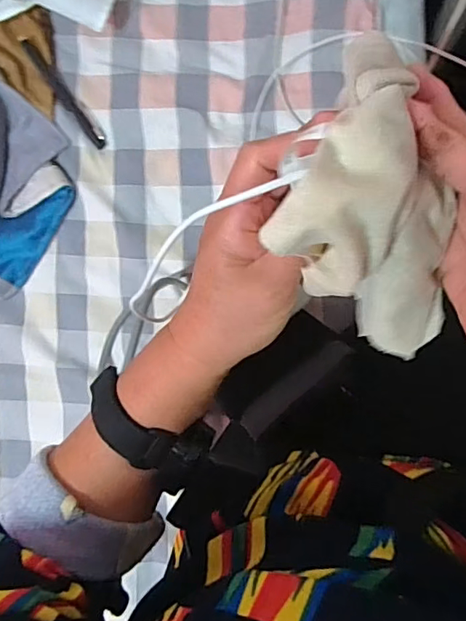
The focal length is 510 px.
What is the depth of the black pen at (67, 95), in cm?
53.8
